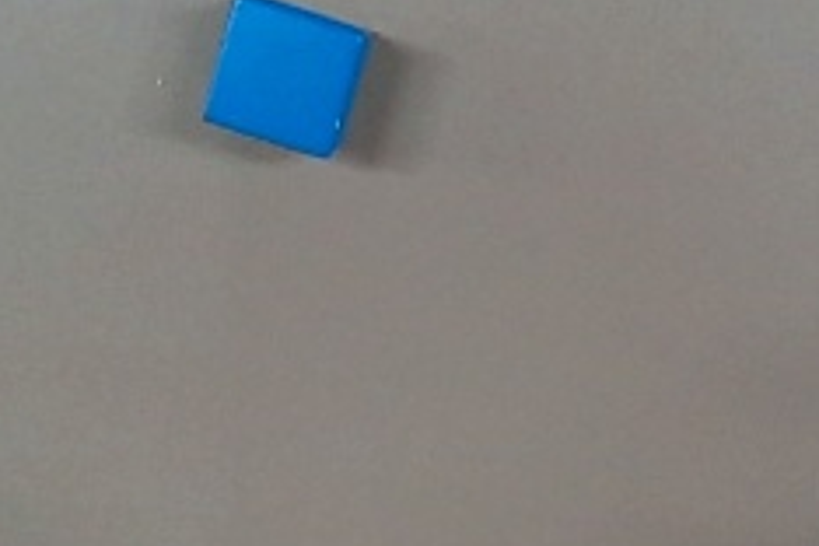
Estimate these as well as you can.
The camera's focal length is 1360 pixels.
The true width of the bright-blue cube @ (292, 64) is fifty-one millimetres.
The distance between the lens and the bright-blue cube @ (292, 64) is four hundred ninety-eight millimetres.
